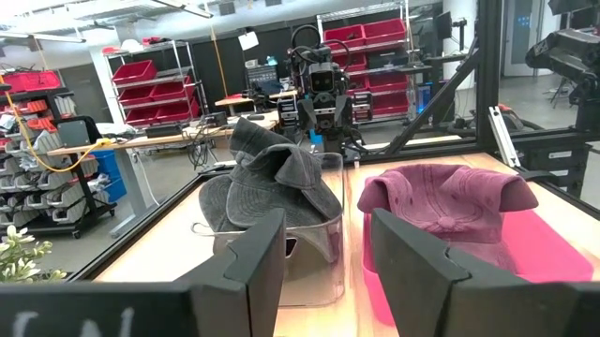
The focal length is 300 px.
* **farthest of pixel (450,61) and pixel (401,317):** pixel (450,61)
* **greater camera distance (pixel (100,32), pixel (91,167)):** pixel (100,32)
* **pixel (125,165) z-depth (metres):** 2.53
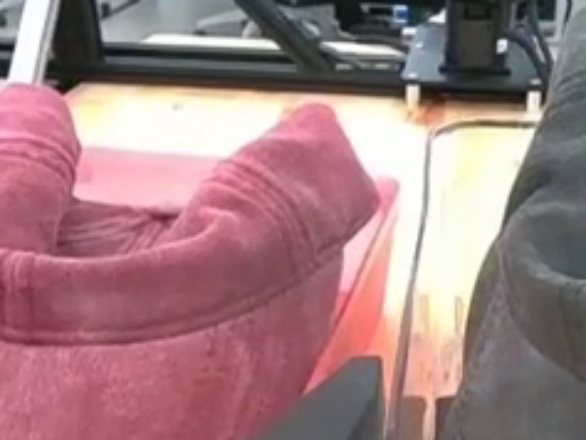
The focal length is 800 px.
* **farthest of pixel (11,191) and pixel (285,58):** pixel (285,58)
* **pixel (95,223) z-depth (metres):** 0.28
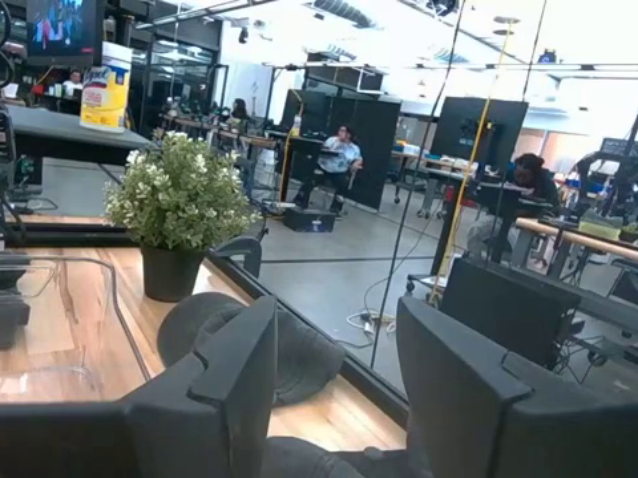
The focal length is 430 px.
* **farthest of pixel (250,417) and pixel (47,41):** pixel (47,41)
* **pixel (577,94) z-depth (metres):** 4.36
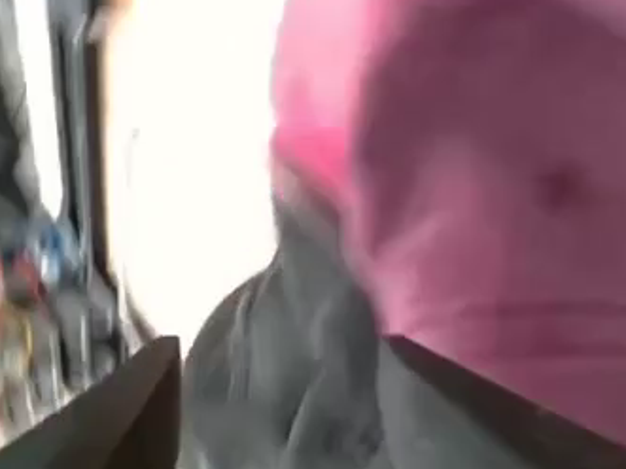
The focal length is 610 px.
* **farthest of pixel (224,21) and pixel (541,250):** pixel (224,21)
* **pixel (220,121) z-depth (metres):** 0.41
